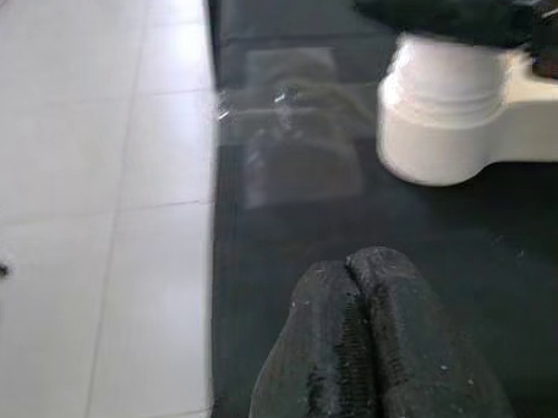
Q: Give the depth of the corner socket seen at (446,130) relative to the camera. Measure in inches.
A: 8.1 inches.
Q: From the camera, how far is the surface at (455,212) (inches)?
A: 8.5 inches.
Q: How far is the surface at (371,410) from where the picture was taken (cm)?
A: 5.9 centimeters.
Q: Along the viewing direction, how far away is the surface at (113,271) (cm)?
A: 121.4 centimeters.
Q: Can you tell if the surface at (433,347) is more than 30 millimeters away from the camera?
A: Yes.
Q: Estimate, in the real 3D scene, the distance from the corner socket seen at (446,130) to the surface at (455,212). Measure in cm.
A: 3.8 centimeters.
